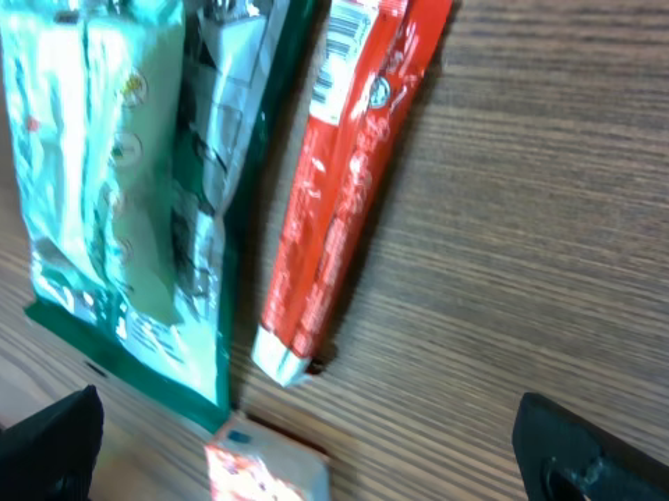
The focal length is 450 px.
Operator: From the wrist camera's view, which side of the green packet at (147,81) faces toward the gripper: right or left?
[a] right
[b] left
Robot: [a] right
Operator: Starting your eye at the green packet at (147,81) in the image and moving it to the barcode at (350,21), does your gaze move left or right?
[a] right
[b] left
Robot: [a] right
